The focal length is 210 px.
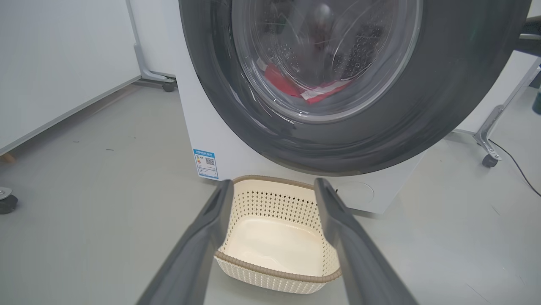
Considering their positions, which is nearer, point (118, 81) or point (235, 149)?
point (235, 149)

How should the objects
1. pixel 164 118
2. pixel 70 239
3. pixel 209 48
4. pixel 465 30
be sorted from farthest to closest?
1. pixel 164 118
2. pixel 70 239
3. pixel 209 48
4. pixel 465 30

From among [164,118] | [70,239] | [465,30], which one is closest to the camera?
[465,30]

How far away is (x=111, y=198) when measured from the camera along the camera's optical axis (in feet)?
1.720

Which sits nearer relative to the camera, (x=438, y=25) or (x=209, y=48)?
(x=438, y=25)

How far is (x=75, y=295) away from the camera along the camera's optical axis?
14.12 inches

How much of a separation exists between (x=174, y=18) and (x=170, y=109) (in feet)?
1.932

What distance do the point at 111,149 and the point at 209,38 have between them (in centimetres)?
55.9

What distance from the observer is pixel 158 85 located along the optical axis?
1.001 meters

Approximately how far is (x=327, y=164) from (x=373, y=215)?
31.7 cm

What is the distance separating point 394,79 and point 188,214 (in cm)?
52.3

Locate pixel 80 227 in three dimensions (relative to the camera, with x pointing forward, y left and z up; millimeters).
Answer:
(457, 440, -187)

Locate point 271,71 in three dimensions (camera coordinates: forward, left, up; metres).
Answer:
(0.407, -0.003, 0.149)

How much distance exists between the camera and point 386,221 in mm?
548

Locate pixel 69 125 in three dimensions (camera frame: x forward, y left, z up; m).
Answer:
(0.730, 0.744, 0.079)

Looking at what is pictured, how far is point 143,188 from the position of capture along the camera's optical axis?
55.8 cm

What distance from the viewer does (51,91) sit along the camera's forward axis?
60.4 cm

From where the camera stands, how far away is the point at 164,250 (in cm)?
44.1

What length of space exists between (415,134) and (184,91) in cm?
42.9

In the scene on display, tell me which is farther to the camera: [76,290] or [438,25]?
[76,290]

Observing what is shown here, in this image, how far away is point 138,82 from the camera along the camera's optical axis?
3.301 ft

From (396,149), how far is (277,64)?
263 mm

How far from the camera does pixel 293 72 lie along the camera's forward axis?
414 mm
